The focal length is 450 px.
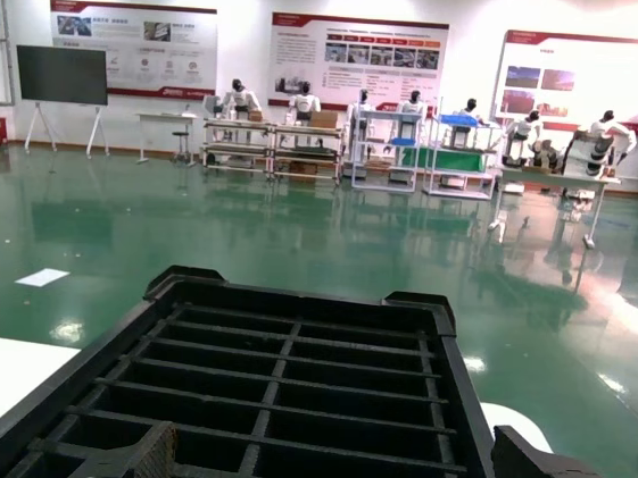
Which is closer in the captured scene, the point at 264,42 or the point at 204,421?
the point at 204,421

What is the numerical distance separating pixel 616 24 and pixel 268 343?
7.337 metres

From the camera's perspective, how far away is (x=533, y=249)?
403.9cm

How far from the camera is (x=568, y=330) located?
2.565 m

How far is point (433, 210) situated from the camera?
513.4 cm

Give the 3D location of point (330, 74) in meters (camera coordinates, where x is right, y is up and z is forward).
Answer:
(0.158, 2.337, 6.341)

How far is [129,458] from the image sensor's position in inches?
5.10

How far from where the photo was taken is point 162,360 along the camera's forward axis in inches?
17.20

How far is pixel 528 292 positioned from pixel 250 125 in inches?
162.75

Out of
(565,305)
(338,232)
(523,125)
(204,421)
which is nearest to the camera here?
(204,421)

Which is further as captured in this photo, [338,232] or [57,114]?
[57,114]

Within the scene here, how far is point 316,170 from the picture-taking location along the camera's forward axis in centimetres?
616.6

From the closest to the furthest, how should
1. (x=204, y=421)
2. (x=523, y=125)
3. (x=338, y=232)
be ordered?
(x=204, y=421), (x=338, y=232), (x=523, y=125)

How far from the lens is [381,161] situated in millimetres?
6106

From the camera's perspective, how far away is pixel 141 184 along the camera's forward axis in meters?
5.117

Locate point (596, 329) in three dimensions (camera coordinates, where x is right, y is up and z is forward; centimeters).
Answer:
(160.7, -52.8, 259.8)

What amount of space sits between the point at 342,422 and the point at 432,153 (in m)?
5.632

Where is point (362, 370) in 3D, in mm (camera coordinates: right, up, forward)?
(41, -125, 423)

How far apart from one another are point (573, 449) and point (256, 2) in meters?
6.329

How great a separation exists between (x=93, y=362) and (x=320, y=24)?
656.4 centimetres

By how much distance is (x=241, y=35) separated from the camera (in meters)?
6.239

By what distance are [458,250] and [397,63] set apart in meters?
3.514
